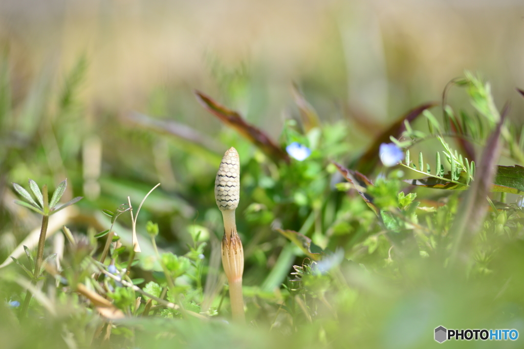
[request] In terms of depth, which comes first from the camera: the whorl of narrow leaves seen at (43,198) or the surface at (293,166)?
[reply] whorl of narrow leaves seen at (43,198)
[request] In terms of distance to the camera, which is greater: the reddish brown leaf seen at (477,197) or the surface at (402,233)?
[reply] surface at (402,233)
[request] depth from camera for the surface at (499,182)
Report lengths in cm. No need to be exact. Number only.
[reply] 17
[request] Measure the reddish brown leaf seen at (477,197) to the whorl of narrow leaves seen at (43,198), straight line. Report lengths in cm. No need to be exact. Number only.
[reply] 12
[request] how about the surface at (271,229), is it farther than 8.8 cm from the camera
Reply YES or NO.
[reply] YES
